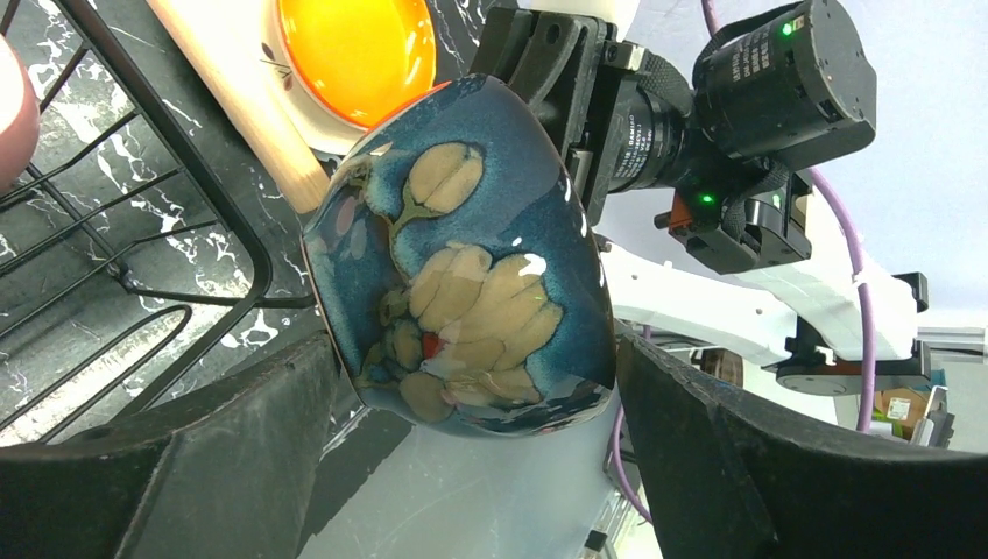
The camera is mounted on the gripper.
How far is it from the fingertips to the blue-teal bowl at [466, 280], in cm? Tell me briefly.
approx 3.5 cm

